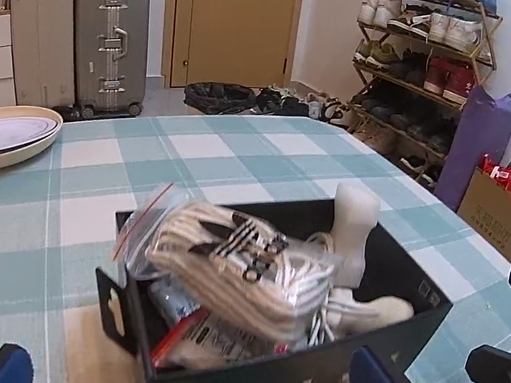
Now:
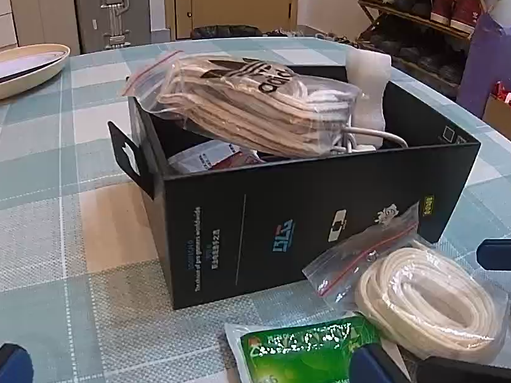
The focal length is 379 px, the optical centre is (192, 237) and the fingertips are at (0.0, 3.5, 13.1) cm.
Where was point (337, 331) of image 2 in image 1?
out of view
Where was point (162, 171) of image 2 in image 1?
[146, 357]
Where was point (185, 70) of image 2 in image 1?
[174, 232]
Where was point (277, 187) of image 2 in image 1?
[249, 375]
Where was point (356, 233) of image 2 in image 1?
out of view
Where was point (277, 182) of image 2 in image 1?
[250, 373]
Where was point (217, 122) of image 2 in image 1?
[200, 287]
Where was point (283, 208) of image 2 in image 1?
out of view
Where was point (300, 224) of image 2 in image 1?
out of view
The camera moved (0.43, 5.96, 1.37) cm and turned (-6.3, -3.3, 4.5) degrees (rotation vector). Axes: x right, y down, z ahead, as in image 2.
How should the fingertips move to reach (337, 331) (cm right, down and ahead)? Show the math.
In image 1: out of view, so can't triangulate
Estimated depth ≈ 15.5 cm
Right of the camera ≈ 6.4 cm
Down from the camera ≈ 4.2 cm
Offset = (right, down, depth) - fingertips = (6.4, 4.2, 15.5) - (0.0, 3.5, 13.1) = (6.4, 0.7, 2.4) cm
Would the fingertips close on that exact spot? no
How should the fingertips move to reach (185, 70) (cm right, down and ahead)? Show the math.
In image 1: (174, 232)
Lens distortion: too large to triangulate
Estimated depth ≈ 17.0 cm
Right of the camera ≈ -0.4 cm
Down from the camera ≈ -8.0 cm
Offset = (right, down, depth) - fingertips = (-0.4, -8.0, 17.0) - (0.0, 3.5, 13.1) = (-0.4, -11.5, 3.9) cm
Would the fingertips close on that exact spot? no
